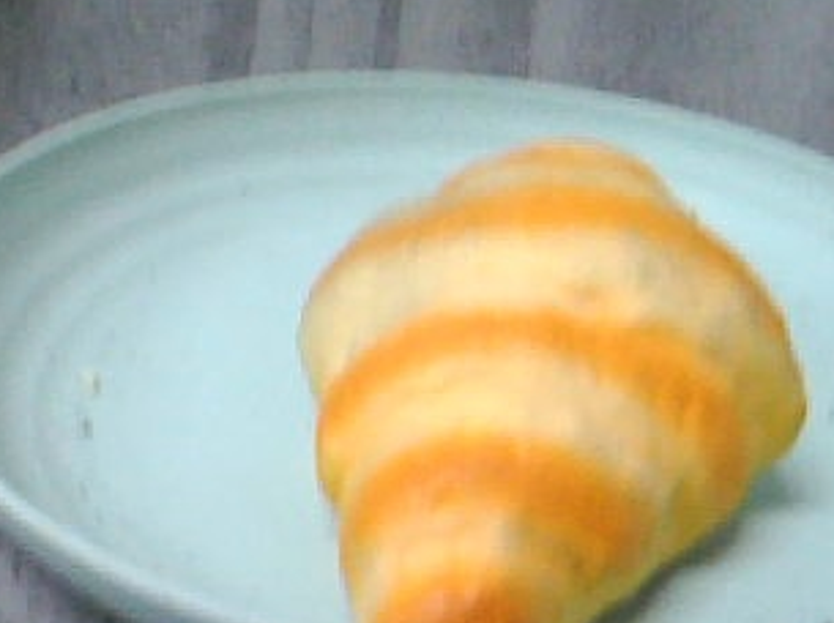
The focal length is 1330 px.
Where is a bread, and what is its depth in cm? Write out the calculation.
Pixel: (545, 397)
Opposite edges: (337, 533), (724, 243)
Span in pixels = √((724 − 337)² + (533 − 243)²) = 484 px
Physical span ≈ 7.7 cm
Depth = focal length × physical span ÷ span in pixels = 1330 × 7.7 ÷ 484 = 21.2 cm
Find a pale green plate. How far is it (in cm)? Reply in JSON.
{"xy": [69, 362], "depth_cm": 25.3}
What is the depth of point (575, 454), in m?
0.19
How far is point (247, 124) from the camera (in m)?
0.31
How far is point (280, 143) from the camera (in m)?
0.31
